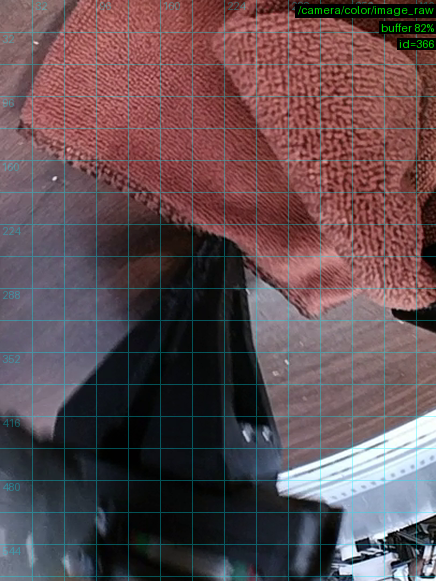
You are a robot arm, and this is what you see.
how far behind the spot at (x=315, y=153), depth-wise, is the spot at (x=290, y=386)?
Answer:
121 millimetres
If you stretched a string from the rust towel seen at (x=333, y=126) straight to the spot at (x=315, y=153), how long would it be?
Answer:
7 millimetres
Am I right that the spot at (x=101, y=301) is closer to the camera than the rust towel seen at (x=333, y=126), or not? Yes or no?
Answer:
no
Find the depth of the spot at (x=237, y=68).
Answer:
72 millimetres
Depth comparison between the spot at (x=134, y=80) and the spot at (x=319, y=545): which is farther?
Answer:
the spot at (x=134, y=80)
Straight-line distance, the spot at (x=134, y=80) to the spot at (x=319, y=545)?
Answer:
123 millimetres
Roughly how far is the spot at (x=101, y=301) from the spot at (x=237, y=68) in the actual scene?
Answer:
105 millimetres
